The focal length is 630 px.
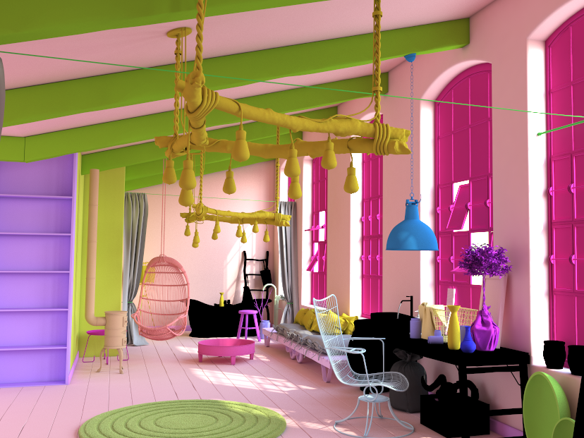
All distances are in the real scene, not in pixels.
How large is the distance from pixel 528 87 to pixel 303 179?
274 inches

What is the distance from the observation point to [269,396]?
729 cm

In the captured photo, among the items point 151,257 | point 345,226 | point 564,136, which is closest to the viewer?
point 564,136

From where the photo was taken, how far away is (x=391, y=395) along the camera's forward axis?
667 centimetres

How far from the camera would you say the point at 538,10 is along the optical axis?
17.7 feet

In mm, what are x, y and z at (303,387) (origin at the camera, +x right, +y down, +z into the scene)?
(146, 2092, 7777)

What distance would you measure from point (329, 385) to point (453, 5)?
4.73 metres

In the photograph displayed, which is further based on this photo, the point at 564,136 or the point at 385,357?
the point at 385,357

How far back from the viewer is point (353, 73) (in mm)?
7968

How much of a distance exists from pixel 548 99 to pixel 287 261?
763 cm

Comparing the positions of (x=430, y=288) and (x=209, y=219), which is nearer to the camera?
(x=430, y=288)

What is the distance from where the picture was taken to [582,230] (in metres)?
5.09

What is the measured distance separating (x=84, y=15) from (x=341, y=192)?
6927 mm

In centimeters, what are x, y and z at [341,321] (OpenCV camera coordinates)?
(72, 150, 916)

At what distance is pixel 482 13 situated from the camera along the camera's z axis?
6.23 meters

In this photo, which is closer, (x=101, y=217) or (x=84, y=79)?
(x=84, y=79)

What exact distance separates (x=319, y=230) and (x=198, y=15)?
8.93 m

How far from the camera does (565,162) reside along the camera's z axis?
532 cm

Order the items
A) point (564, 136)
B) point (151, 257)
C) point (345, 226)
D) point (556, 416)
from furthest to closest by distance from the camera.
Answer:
point (151, 257) > point (345, 226) > point (564, 136) > point (556, 416)

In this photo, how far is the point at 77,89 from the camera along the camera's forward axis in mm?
5372

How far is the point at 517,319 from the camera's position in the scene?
5553mm

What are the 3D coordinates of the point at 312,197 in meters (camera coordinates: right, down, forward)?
(0.39, -0.41, 12.23)

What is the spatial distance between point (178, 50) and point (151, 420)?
345cm
